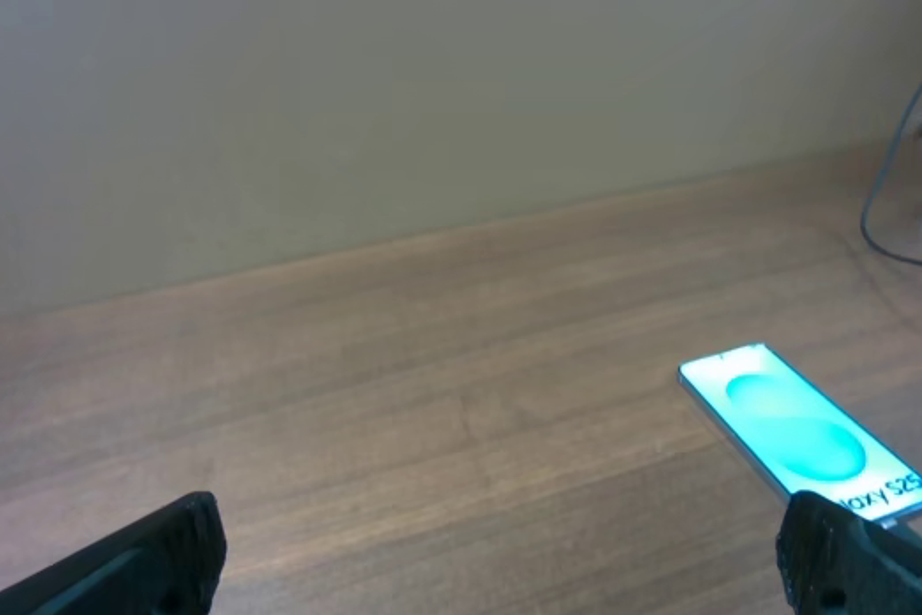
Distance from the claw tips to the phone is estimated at 28.5 centimeters.
